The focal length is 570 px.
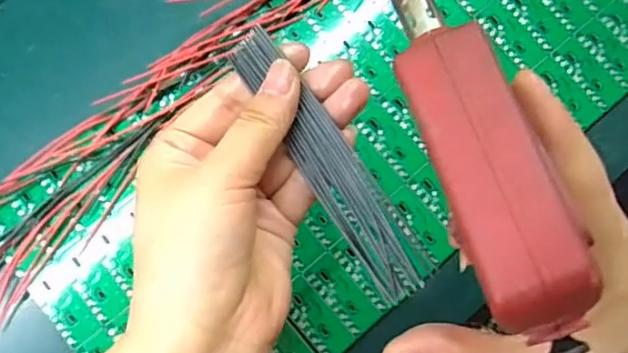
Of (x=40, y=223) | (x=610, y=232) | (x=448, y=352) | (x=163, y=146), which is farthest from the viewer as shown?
(x=40, y=223)

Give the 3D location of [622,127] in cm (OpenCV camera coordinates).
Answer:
(19.0, -3.0, 35.2)

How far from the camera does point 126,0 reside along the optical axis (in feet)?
1.166

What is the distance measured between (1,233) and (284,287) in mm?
199

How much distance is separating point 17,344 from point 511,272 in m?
0.288

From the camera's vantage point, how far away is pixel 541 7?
353mm

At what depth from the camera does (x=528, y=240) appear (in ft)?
0.470

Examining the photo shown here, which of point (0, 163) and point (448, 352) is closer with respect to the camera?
point (448, 352)

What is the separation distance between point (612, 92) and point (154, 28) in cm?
28.4

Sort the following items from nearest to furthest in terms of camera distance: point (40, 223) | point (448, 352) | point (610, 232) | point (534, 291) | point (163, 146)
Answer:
point (534, 291)
point (610, 232)
point (448, 352)
point (163, 146)
point (40, 223)

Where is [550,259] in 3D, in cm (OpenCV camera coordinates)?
(5.8, 2.1, 14.1)

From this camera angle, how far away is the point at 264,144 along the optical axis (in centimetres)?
21.0

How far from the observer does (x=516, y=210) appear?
14.6 cm

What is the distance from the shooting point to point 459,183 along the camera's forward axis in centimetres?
15.3

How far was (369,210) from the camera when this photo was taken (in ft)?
0.728

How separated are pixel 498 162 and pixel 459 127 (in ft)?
0.046

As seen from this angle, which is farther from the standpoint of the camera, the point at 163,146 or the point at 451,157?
the point at 163,146

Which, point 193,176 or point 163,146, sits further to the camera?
point 163,146

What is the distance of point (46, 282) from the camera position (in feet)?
1.059

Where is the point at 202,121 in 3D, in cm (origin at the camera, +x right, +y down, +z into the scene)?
(-4.5, -2.2, 22.9)

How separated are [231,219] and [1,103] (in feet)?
0.741

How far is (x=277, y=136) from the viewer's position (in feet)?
0.703
